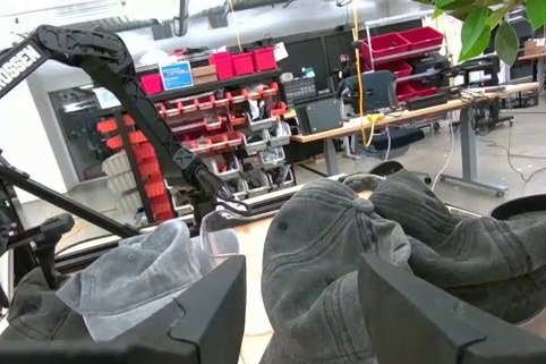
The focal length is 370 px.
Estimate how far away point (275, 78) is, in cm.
242.6
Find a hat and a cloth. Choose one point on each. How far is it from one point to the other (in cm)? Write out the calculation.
Hat: pixel (138, 277), depth ≈ 43.5 cm
Cloth: pixel (42, 319), depth ≈ 46.2 cm
Gap in the image plane ≈ 14.5 cm
Depth gap = 46.2 - 43.5 = 2.7 cm
Distance = sqrt(gap in the image plane^2 + depth gap^2) = sqrt(14.5^2 + 2.7^2) = 14.7 cm
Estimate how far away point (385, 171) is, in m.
0.819
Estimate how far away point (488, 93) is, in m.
2.716
